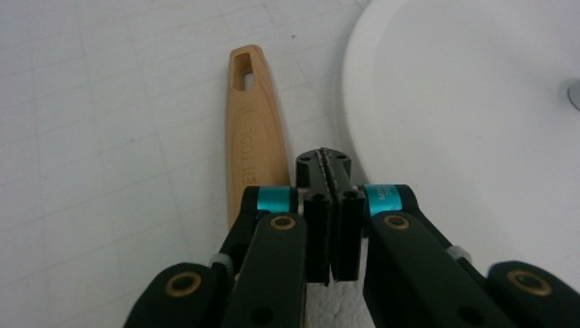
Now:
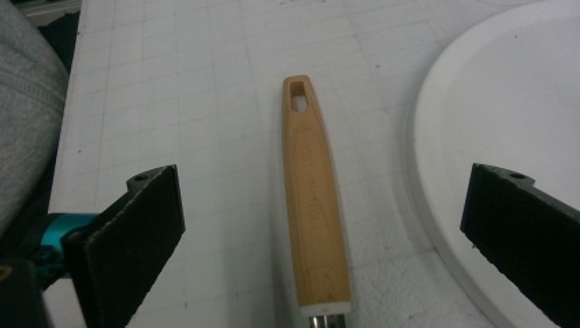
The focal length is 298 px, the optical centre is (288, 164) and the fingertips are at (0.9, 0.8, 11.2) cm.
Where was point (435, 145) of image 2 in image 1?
[370, 116]
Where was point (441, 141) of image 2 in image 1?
[375, 111]
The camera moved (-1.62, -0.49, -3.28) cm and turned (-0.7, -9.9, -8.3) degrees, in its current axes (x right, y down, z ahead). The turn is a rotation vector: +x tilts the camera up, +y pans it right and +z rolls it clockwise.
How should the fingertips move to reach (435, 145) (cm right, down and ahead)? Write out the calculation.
In image 1: (370, 116)
Lens distortion: small
With the camera's turn undone = (370, 116) rotated by (0.7, 9.9, 8.3) degrees = (436, 126)
Shift in y = 126 − 145 = -19 px
Pixels from centre = 126 − 164 = -38 px
Depth = (focal length × move down − pixels from centre × move ahead) ÷ shift = (298 × (-0.49) − (-38) × (-3.28)) ÷ (-19) = (-146.02 − 124.64) ÷ (-19) = -270.66 ÷ (-19) = 14.2 cm
Right of the camera = (x − centre x) × depth ÷ focal length = (435 − 288) × 14.2 ÷ 298 = 7.0 cm
Down from the camera = (y − centre y) × depth ÷ focal length = (145 − 164) × 14.2 ÷ 298 = -0.9 cm
Offset = (right, down, depth) − fingertips = (7.0, -0.9, 14.2) − (0.9, 0.8, 11.2) = (6.1, -1.7, 3.0) cm
Between the fingers? no
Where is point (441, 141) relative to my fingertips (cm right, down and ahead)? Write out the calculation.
In image 1: (375, 111)
Lens distortion: small
With the camera's turn undone = (375, 111) rotated by (0.7, 9.9, 8.3) degrees = (442, 121)
Shift in y = 121 − 141 = -20 px
Pixels from centre = 121 − 164 = -43 px
Depth = (focal length × move down − pixels from centre × move ahead) ÷ shift = (298 × (-0.49) − (-43) × (-3.28)) ÷ (-20) = (-146.02 − 141.04) ÷ (-20) = -287.06 ÷ (-20) = 14.4 cm
Right of the camera = (x − centre x) × depth ÷ focal length = (441 − 288) × 14.4 ÷ 298 = 7.4 cm
Down from the camera = (y − centre y) × depth ÷ focal length = (141 − 164) × 14.4 ÷ 298 = -1.1 cm
Offset = (right, down, depth) − fingertips = (7.4, -1.1, 14.4) − (0.9, 0.8, 11.2) = (6.5, -1.9, 3.2) cm
Between the fingers? no
